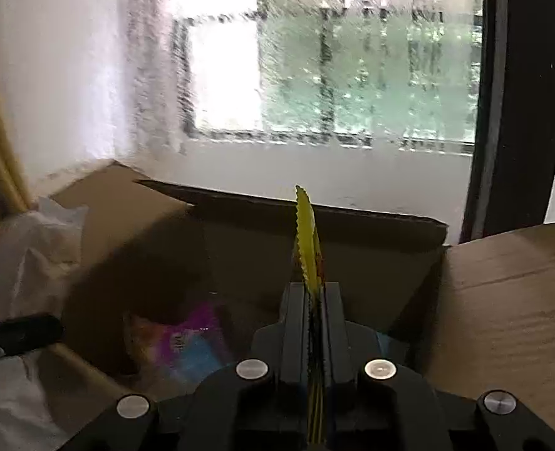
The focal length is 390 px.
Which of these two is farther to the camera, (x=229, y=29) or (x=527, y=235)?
(x=229, y=29)

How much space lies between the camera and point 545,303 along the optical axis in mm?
193

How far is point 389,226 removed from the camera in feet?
0.846

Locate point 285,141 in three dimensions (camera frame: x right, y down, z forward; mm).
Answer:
(8, -88, 396)

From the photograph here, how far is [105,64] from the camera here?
426 mm

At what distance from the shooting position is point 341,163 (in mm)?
391

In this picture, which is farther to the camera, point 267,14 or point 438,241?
point 267,14

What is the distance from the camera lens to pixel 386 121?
14.00 inches

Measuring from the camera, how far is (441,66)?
313 mm

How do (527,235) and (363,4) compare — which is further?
(363,4)

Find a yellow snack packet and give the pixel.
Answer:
[308, 240]

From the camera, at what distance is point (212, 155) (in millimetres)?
433

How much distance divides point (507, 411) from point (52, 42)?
23.79 inches

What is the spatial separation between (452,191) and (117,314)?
35.8 centimetres

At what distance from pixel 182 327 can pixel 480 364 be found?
244mm

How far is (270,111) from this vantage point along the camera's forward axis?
38.5 cm

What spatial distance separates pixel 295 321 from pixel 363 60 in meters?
0.303

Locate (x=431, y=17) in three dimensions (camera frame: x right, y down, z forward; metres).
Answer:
(0.139, -0.189, 0.294)
